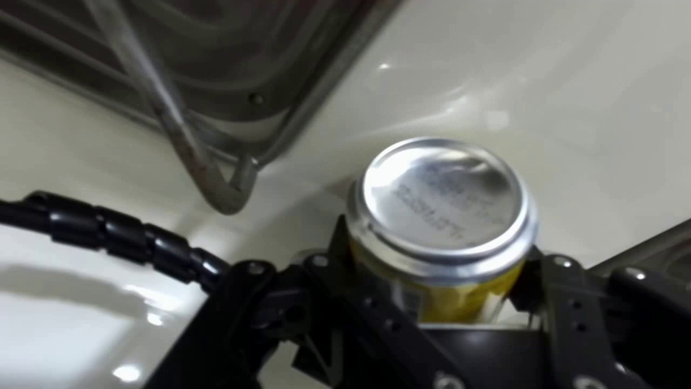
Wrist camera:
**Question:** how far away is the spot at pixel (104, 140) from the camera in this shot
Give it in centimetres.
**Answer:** 15.4 centimetres

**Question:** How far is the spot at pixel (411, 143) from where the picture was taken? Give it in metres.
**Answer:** 0.145 metres

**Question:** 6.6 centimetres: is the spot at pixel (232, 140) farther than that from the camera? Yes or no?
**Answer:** yes

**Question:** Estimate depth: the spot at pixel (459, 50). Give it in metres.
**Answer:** 0.130 metres

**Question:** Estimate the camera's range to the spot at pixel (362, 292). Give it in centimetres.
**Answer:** 9.9 centimetres

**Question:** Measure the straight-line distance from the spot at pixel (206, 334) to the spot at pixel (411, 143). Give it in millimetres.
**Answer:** 93 millimetres

